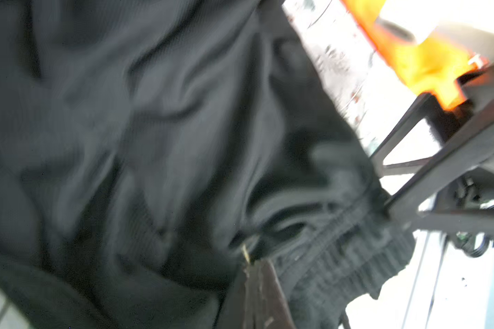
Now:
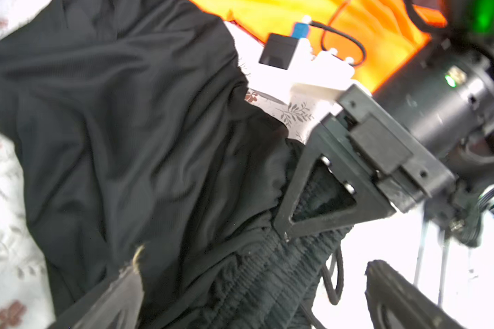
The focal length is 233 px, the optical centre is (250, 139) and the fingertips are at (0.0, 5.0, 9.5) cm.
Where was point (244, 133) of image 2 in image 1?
[272, 60]
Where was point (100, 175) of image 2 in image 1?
[41, 34]
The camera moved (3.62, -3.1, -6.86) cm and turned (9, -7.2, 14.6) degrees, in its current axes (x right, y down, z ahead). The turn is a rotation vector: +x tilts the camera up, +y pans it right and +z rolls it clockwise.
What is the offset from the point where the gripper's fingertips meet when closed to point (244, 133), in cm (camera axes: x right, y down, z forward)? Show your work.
In image 1: (272, 60)
Lens distortion: small
With the camera's turn undone = (272, 60) rotated by (-9, 7.2, -14.6) degrees = (285, 91)
Shift in y = 91 - 133 = -42 px
Pixels from centre = 91 - 139 = -48 px
Depth = (focal length · move down - pixels from centre · move ahead) / shift = (233 · (-3.1) - (-48) · (-6.86)) / (-42) = (-722.3 - 329.28) / (-42) = -1051.58 / (-42) = 25.0 cm
Right of the camera = (x - centre x) · depth / focal length = (244 - 250) · 25.0 / 233 = -0.6 cm
Down from the camera = (y - centre y) · depth / focal length = (133 - 139) · 25.0 / 233 = -0.6 cm
From the fingertips = (right, down, depth) - fingertips = (-0.6, -0.6, 25.0) - (0.0, 5.0, 9.5) = (-0.6, -5.6, 15.5) cm
Between the fingers? no
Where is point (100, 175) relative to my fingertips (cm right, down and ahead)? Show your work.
In image 1: (41, 34)
Lens distortion: small, but non-square pixels can throw off triangulation
Depth by eye ≈ 18.8 cm
Right of the camera = (x - centre x) · depth / focal length = (100 - 250) · 18.8 / 233 = -12.1 cm
Down from the camera = (y - centre y) · depth / focal length = (175 - 139) · 18.8 / 233 = 2.9 cm
From the fingertips = (right, down, depth) - fingertips = (-12.1, 2.9, 18.8) - (0.0, 5.0, 9.5) = (-12.1, -2.1, 9.3) cm
Between the fingers? no
